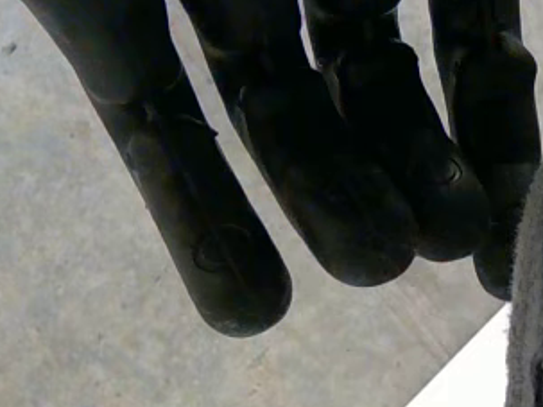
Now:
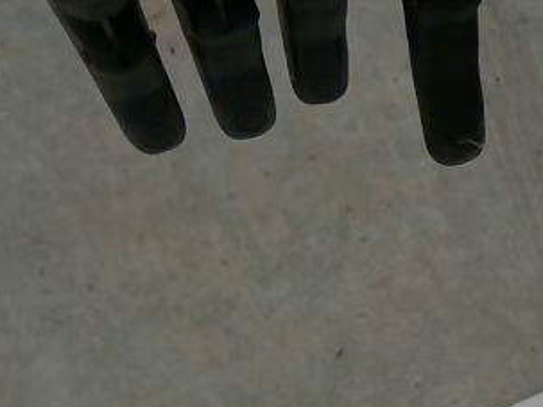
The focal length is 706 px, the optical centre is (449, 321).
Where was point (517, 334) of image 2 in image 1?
[380, 357]
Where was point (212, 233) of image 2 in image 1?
[97, 375]
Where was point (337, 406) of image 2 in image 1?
out of view
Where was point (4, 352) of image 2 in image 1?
out of view
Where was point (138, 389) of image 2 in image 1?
out of view
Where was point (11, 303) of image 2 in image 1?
out of view
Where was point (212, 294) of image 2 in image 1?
out of view
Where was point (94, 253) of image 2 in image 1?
out of view
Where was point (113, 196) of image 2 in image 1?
out of view
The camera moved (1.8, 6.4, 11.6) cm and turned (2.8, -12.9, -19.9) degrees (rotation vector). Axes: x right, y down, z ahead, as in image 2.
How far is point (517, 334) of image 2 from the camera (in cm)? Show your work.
Same point in image 1: (380, 357)
Lens distortion: small
With the camera's turn undone = (380, 357) rotated by (-2.8, 12.9, 19.9) degrees = (522, 393)
Parallax in y = 393 - 334 = 59 px
Pixels from centre = 393 - 321 = 72 px
Depth = (focal length * move down - pixels from centre * move ahead) / parallax = (706 * 6.4 - 72 * 11.6) / 59 = (4518.4 - 835.2) / 59 = 3683.2 / 59 = 62.4 cm
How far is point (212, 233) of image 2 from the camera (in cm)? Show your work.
Same point in image 1: (97, 375)
Lens distortion: small
With the camera's turn undone = (97, 375) rotated by (-2.8, 12.9, 19.9) degrees = (272, 316)
Parallax in y = 316 - 233 = 83 px
Pixels from centre = 316 - 321 = -5 px
Depth = (focal length * move down - pixels from centre * move ahead) / parallax = (706 * 6.4 - (-5) * 11.6) / 83 = (4518.4 - (-58)) / 83 = 4576.4 / 83 = 55.1 cm
